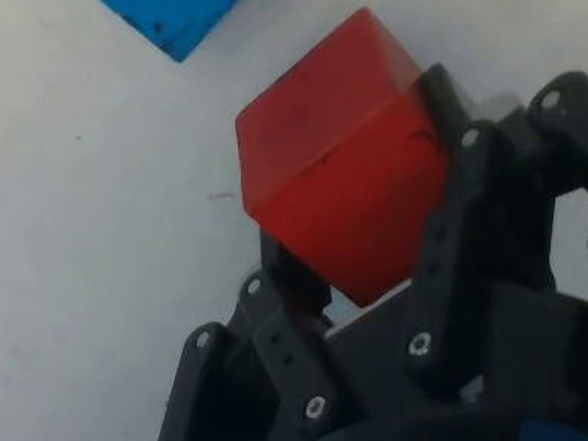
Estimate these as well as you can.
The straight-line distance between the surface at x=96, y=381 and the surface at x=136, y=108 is 14.9 centimeters.
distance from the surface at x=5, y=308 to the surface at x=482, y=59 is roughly 22.9 centimeters
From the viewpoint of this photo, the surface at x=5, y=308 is 40.3 centimeters away.
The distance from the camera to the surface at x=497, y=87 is 35.2 centimeters.
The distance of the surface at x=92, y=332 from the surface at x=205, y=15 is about 18.7 centimeters.
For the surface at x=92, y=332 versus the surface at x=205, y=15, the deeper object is the surface at x=92, y=332.
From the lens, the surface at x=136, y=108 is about 35.0 centimeters away.
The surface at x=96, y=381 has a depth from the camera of 43.1 centimeters.
